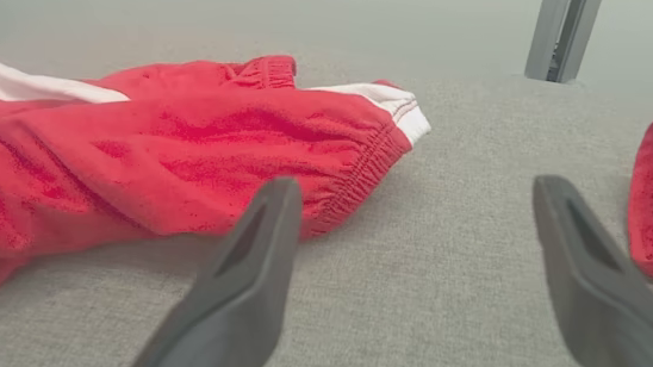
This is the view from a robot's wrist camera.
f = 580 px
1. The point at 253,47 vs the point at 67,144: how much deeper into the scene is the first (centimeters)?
Roughly 23.2 centimeters.
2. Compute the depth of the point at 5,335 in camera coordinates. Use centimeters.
Approximately 22.5 centimeters.
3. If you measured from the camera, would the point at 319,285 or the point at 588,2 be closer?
Going with the point at 319,285.
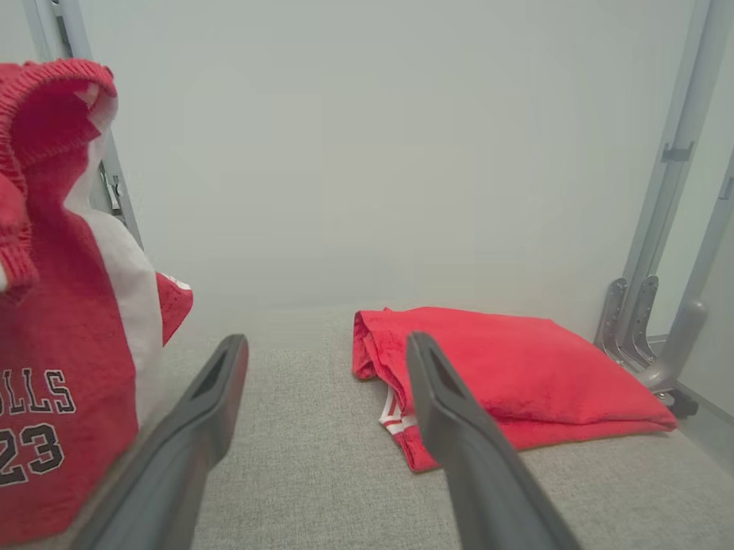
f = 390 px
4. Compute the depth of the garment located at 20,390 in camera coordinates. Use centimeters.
Approximately 16.3 centimeters.
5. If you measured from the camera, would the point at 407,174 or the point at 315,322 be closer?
Going with the point at 315,322.
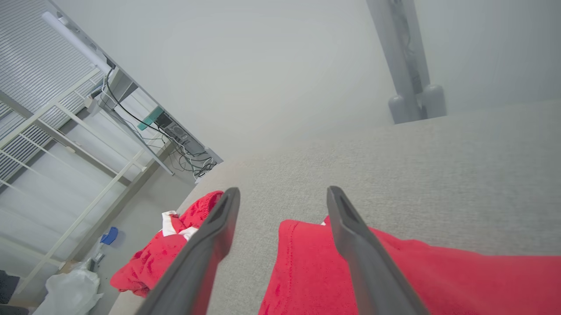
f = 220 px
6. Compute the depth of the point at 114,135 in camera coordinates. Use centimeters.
Approximately 215.9 centimeters.
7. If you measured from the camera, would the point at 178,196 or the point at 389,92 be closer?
Going with the point at 389,92.
